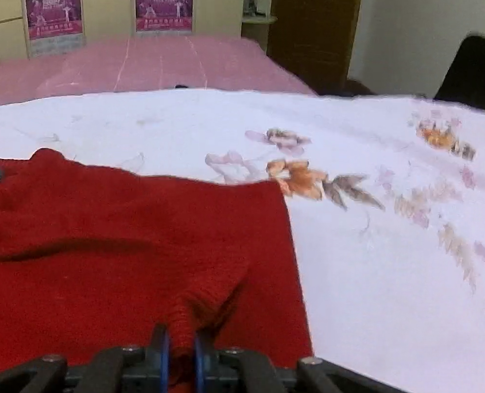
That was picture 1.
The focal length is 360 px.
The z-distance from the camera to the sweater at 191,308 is 14 centimeters.
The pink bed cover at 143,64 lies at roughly 131 centimeters from the camera.
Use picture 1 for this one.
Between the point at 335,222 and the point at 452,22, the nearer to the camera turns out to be the point at 335,222.
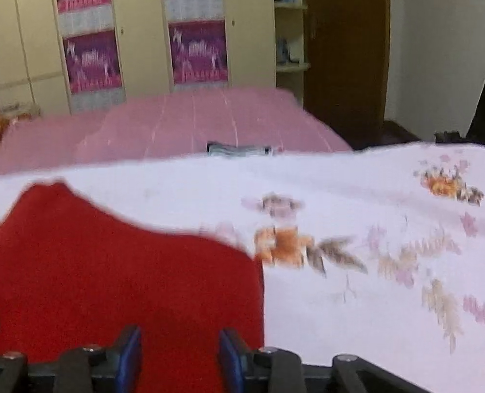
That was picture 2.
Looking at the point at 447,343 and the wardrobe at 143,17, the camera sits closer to the point at 447,343.
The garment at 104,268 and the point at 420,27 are 326 centimeters apart.
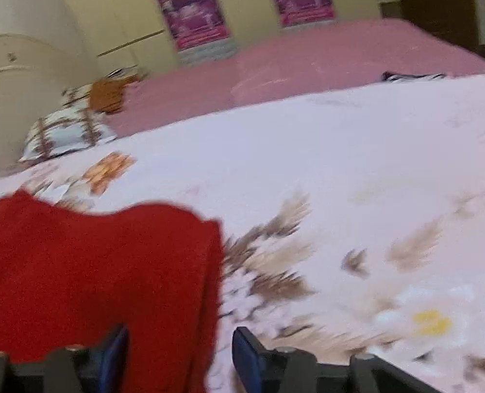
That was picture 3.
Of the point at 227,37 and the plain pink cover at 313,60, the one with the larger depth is the point at 227,37.
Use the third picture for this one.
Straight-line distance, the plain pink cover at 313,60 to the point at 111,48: 173 centimeters.
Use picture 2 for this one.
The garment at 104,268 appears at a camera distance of 18 centimeters.
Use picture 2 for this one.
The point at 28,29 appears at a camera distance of 209 centimeters.
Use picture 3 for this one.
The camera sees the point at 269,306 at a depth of 21 centimeters.
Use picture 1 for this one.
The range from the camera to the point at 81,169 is 24 centimeters.
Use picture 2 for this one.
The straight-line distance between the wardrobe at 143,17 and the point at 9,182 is 220 centimeters.
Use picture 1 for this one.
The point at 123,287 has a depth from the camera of 16 centimeters.
